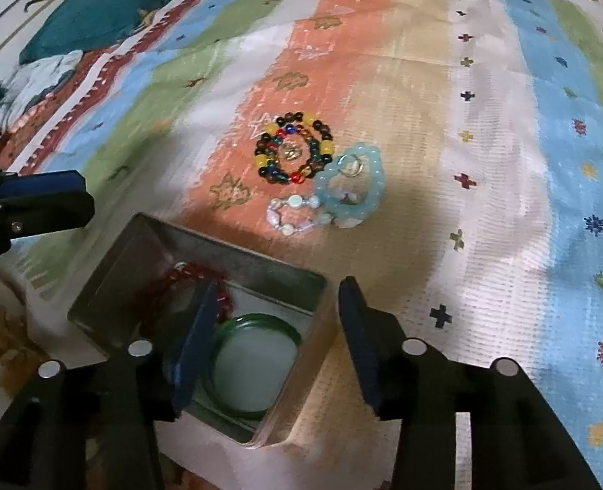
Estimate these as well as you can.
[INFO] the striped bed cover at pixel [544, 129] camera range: 233 millimetres
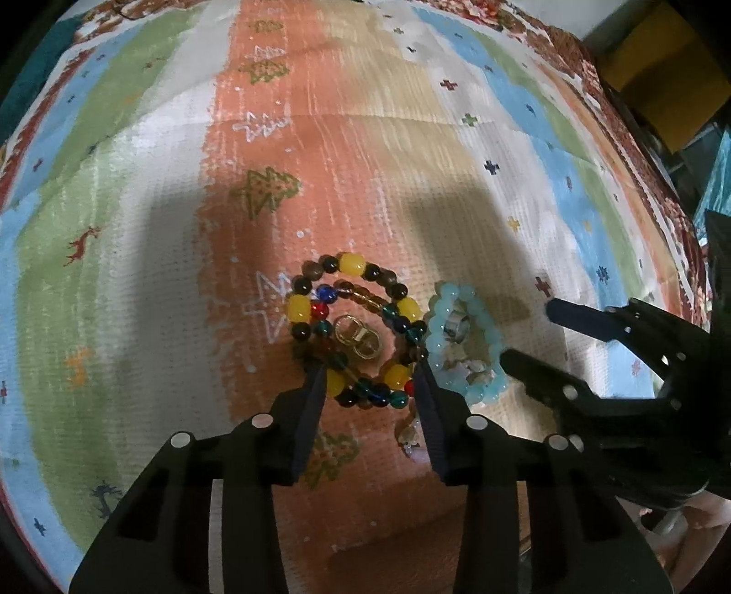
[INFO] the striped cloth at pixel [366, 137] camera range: 182 millimetres
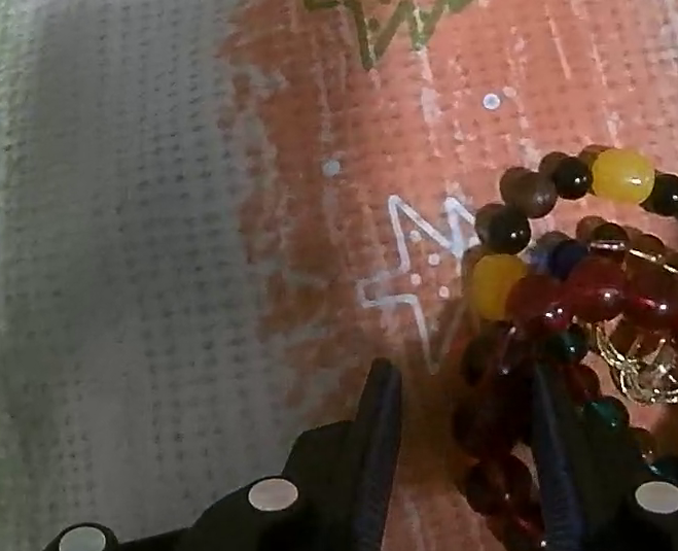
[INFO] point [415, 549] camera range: 121 millimetres
